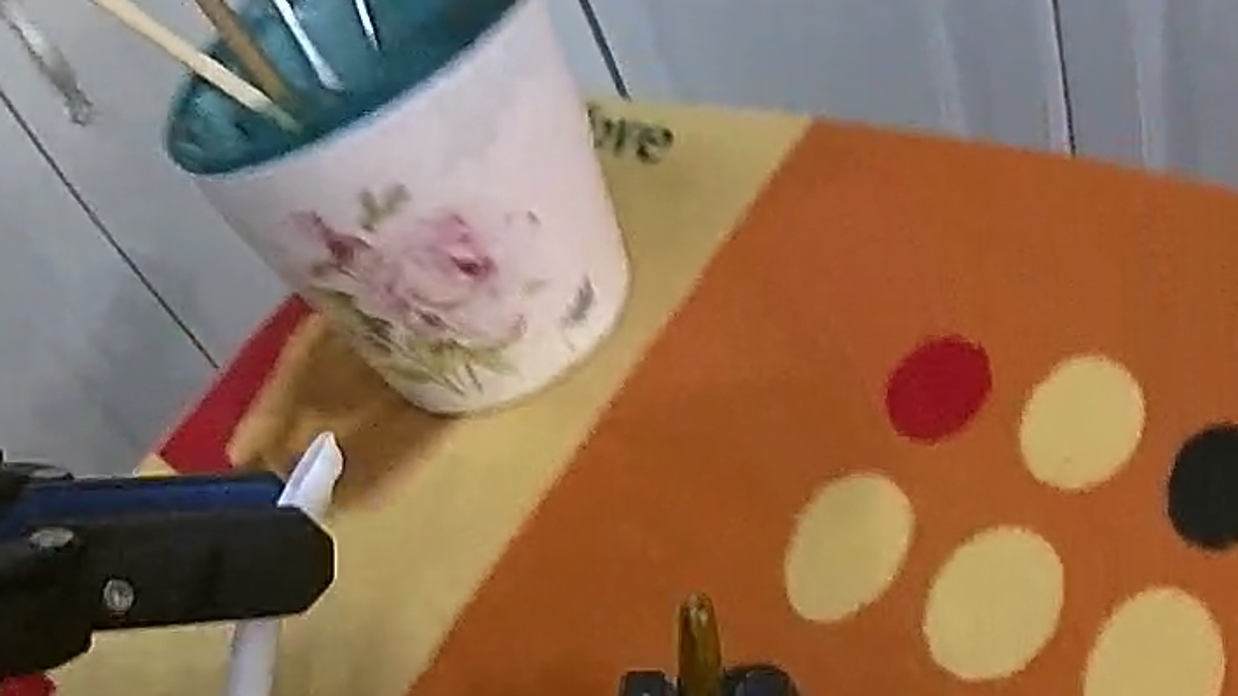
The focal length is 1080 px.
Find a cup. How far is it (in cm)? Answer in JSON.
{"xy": [431, 199], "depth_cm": 26.6}
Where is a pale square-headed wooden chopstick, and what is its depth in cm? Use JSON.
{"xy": [112, 2], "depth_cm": 28.0}
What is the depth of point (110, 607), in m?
0.15
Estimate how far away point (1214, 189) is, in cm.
29.4
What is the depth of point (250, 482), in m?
0.19
